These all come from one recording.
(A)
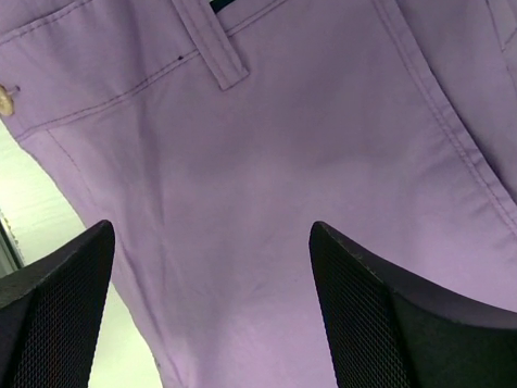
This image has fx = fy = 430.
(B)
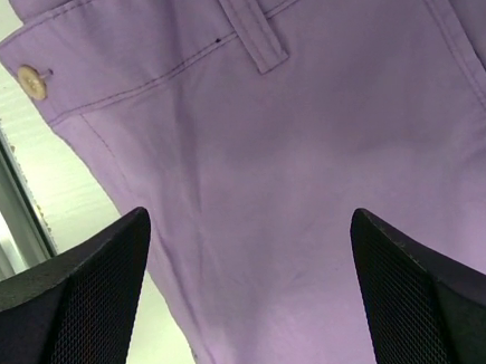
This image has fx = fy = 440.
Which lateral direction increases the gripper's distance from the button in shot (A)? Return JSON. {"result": "right"}
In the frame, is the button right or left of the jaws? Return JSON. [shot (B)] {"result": "left"}
